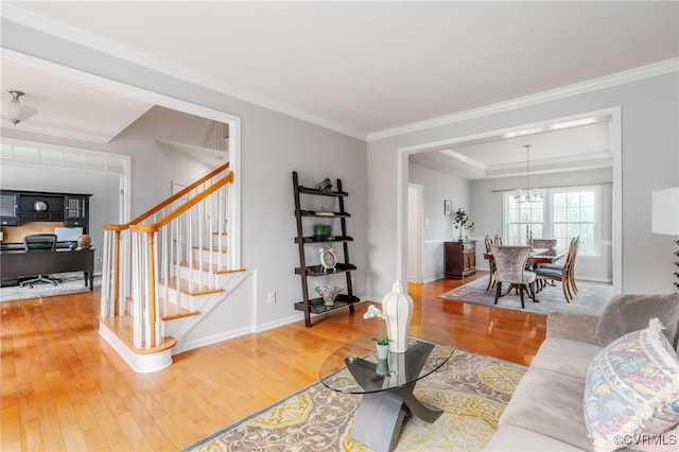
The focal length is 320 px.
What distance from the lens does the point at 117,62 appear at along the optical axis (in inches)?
100

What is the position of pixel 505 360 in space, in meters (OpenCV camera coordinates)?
(1.42, 1.15, 2.71)

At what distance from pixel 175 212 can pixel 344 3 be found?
7.03ft

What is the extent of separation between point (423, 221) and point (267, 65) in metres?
4.59

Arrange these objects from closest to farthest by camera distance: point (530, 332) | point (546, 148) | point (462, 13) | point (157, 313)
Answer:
point (462, 13)
point (157, 313)
point (530, 332)
point (546, 148)

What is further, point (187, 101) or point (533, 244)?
point (533, 244)

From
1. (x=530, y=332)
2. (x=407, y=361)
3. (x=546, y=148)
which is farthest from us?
(x=546, y=148)

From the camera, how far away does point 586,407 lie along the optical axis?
3.78ft

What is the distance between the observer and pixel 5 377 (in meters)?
2.39

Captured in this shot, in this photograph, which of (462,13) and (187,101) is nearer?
(462,13)

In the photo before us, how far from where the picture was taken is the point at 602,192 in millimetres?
6613

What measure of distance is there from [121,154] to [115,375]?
3.84m

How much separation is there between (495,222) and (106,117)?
8.09 m

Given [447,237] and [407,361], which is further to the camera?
[447,237]

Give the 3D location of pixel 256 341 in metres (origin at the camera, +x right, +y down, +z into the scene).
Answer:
(-0.84, 1.16, 3.19)

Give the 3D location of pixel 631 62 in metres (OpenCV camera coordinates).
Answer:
(2.58, -1.44, 2.79)

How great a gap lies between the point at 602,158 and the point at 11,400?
29.6ft

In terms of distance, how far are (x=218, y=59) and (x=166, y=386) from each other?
8.68 ft

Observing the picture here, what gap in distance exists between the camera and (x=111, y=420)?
187 centimetres

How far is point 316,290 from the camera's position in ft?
12.7

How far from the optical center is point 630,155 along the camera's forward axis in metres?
2.97

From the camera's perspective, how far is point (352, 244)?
15.5 ft

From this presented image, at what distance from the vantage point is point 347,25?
2.27m
